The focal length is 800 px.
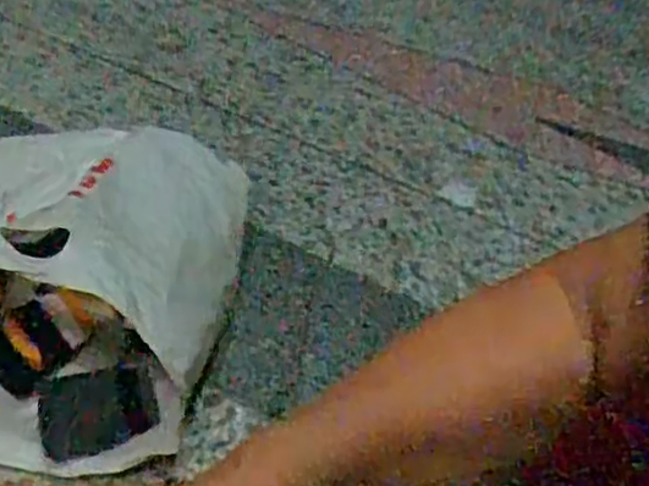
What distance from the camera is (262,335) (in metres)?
0.980

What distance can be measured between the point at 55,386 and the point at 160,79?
598 mm

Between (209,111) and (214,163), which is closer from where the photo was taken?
(214,163)

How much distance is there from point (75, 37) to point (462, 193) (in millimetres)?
664

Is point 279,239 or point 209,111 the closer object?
point 279,239

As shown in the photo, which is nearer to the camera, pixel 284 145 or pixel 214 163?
pixel 214 163

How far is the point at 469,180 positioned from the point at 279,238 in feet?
1.019

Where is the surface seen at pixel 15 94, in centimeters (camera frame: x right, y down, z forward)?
(-49.1, -23.7, 120.3)

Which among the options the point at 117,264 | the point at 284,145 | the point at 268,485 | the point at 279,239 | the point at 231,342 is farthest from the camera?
the point at 284,145

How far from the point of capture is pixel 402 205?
1.194 m

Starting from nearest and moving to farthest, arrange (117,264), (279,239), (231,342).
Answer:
1. (117,264)
2. (231,342)
3. (279,239)

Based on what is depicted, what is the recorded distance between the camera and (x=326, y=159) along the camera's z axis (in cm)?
123.3

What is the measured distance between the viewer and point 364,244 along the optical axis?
44.63 inches

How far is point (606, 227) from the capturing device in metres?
1.250

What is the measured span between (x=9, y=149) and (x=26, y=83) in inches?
11.01

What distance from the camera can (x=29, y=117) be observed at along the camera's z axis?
3.998ft

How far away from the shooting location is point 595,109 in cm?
133.7

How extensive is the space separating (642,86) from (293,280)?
702 mm

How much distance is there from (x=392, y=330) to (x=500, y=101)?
0.475 meters

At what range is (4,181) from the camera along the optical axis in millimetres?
978

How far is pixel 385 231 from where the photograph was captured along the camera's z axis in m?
1.159

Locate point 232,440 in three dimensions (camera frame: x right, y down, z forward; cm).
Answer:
(-10.5, 22.5, 91.1)

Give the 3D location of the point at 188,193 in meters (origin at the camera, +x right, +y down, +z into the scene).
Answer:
(-0.173, -0.063, 1.005)
